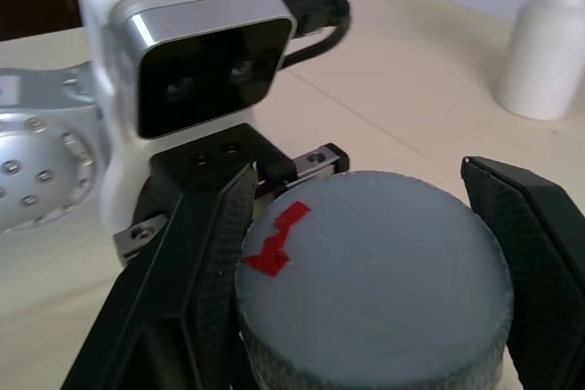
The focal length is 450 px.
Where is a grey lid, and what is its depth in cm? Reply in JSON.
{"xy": [391, 298], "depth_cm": 7.1}
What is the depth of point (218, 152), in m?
0.14
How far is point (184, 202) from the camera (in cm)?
7.5
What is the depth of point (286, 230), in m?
0.08
